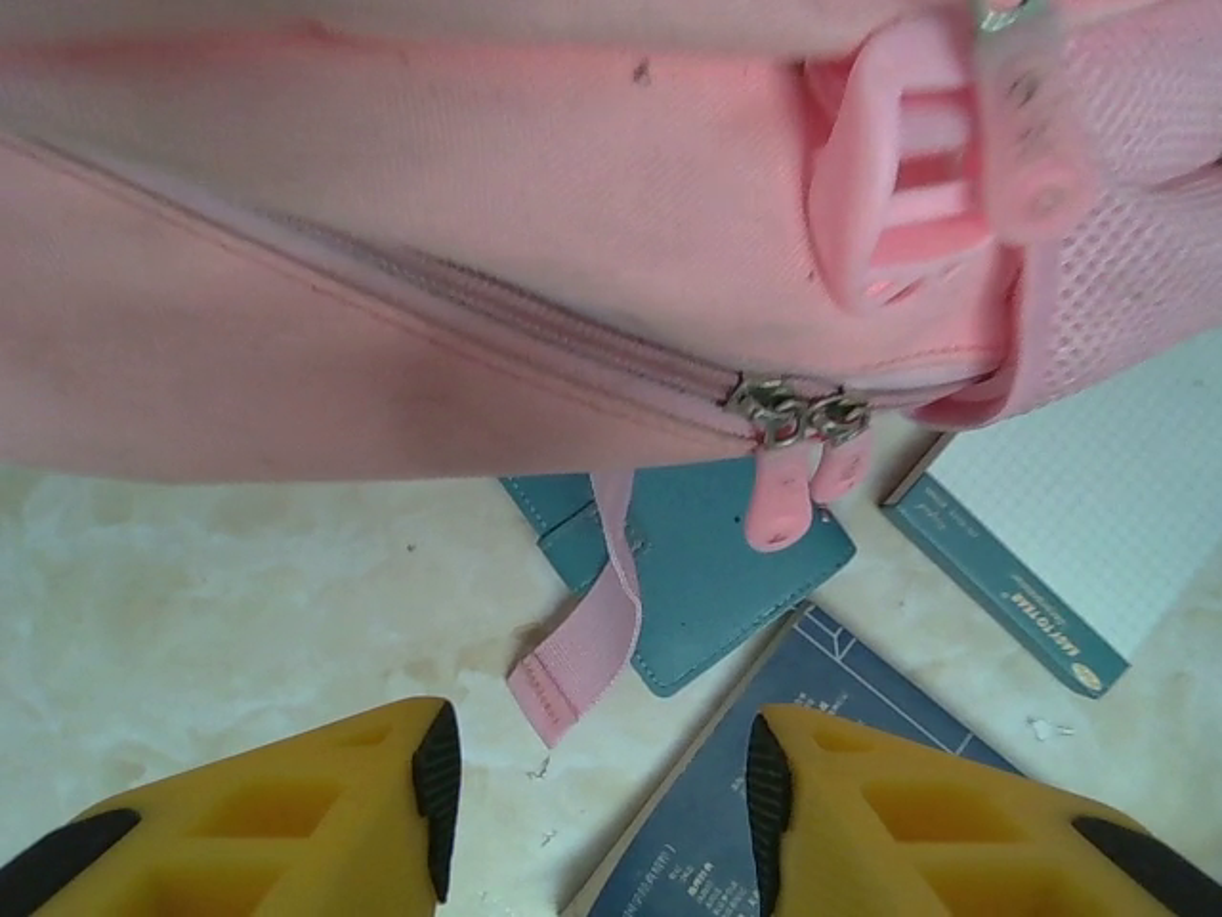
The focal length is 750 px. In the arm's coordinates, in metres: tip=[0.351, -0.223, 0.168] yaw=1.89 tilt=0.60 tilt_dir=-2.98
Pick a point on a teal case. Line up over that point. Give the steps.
Teal case: pixel (716, 574)
Spot straight below the gripper: (552, 633)
Offset right in the picture: about 0.050 m
Offset up in the picture: about 0.019 m
Picture right, in the arm's axes = (cos(yaw), sin(yaw)) = (cos(1.89), sin(1.89)) = (-0.314, 0.949)
Picture up, in the arm's axes = (-sin(yaw), cos(yaw)) = (-0.949, -0.314)
Move = offset right * picture right + offset up * picture up = 0.050 * (-0.314, 0.949) + 0.019 * (-0.949, -0.314) = (-0.034, 0.041) m
Goal = tip + move = (0.351, -0.223) + (-0.034, 0.041) = (0.317, -0.182) m
Length of the move = sqrt((-0.034)^2 + 0.041^2) = 0.053 m
Already lined up (within 0.02 m)? 0.053 >= 0.02, so no
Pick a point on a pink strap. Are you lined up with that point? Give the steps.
Pink strap: pixel (583, 640)
Spot straight below the gripper: (552, 633)
Offset right in the picture: about 0.009 m
Offset up in the picture: about -0.002 m
Picture right, in the arm's axes = (cos(yaw), sin(yaw)) = (cos(1.89), sin(1.89)) = (-0.314, 0.949)
Picture up, in the arm's axes = (-sin(yaw), cos(yaw)) = (-0.949, -0.314)
Move = offset right * picture right + offset up * picture up = 0.009 * (-0.314, 0.949) + (-0.002) * (-0.949, -0.314) = (-0.001, 0.009) m
Goal = tip + move = (0.351, -0.223) + (-0.001, 0.009) = (0.350, -0.214) m
Length of the move = sqrt((-0.001)^2 + 0.009^2) = 0.009 m
Lined up (within 0.02 m)? 0.009 < 0.02, so yes
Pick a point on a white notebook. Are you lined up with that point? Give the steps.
White notebook: pixel (1089, 516)
Spot straight below the gripper: (552, 633)
Offset right in the picture: about 0.176 m
Offset up in the picture: about 0.039 m
Picture right, in the arm's axes = (cos(yaw), sin(yaw)) = (cos(1.89), sin(1.89)) = (-0.314, 0.949)
Picture up, in the arm's axes = (-sin(yaw), cos(yaw)) = (-0.949, -0.314)
Move = offset right * picture right + offset up * picture up = 0.176 * (-0.314, 0.949) + 0.039 * (-0.949, -0.314) = (-0.092, 0.155) m
Goal = tip + move = (0.351, -0.223) + (-0.092, 0.155) = (0.259, -0.068) m
Length of the move = sqrt((-0.092)^2 + 0.155^2) = 0.180 m
Lined up (within 0.02 m)? 0.180 >= 0.02, so no
